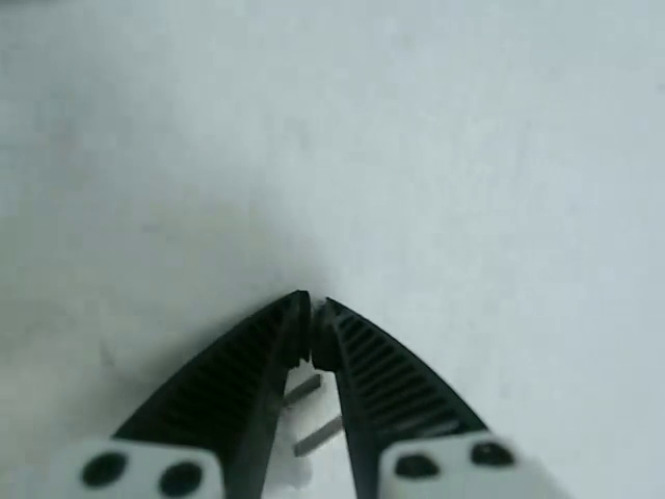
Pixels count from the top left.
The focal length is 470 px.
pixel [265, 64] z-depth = 133 millimeters
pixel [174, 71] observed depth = 127 millimeters
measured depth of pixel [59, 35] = 121 millimeters
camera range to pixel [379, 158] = 143 millimeters
